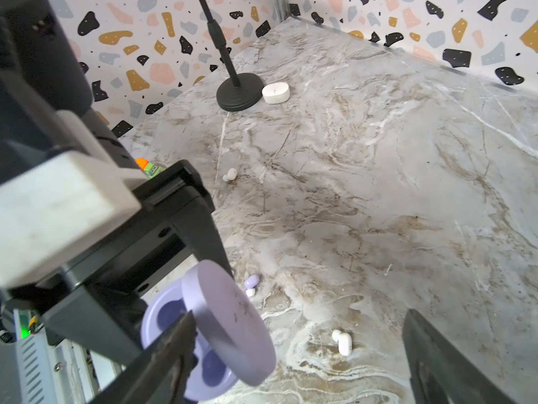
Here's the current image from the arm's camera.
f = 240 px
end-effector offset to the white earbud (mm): right 52, down 187 and forward 109
